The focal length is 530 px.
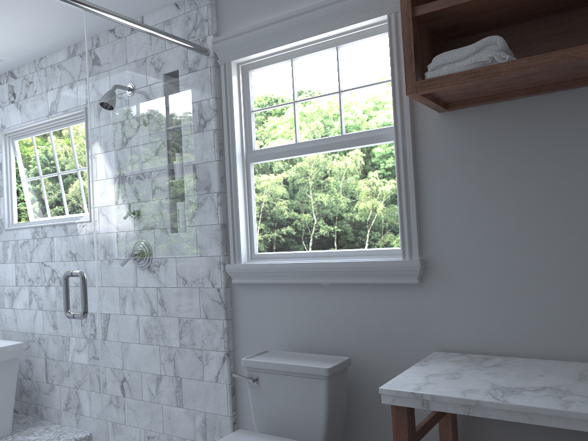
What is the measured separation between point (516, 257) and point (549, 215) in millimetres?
188

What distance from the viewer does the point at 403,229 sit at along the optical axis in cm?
215

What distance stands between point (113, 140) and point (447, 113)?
14.9 ft

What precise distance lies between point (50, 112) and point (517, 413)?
5.82 metres

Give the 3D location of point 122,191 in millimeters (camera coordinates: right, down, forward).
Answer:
(-1790, -303, 5501)

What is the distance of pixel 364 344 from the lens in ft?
7.44

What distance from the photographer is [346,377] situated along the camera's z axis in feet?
7.19

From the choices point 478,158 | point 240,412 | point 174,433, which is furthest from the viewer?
point 174,433

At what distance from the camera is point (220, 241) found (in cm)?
267

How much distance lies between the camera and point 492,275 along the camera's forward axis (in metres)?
1.97

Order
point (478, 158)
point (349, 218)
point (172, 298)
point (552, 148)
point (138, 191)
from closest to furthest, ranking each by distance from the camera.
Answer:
point (552, 148)
point (478, 158)
point (172, 298)
point (138, 191)
point (349, 218)

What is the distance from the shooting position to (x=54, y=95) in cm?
596

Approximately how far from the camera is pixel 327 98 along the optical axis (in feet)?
50.9

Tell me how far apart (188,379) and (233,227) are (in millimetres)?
2715

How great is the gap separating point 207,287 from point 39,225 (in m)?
1.81

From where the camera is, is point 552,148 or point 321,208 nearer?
point 552,148

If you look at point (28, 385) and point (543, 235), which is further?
point (28, 385)

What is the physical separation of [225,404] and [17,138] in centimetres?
463

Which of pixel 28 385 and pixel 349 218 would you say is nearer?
pixel 28 385

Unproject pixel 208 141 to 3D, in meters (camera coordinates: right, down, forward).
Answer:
(-1.01, -0.93, 6.19)

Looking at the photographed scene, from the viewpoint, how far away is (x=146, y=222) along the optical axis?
539 cm

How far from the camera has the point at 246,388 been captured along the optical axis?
8.63 ft

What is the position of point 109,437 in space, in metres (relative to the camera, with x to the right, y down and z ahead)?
(-1.59, 1.87, 4.54)
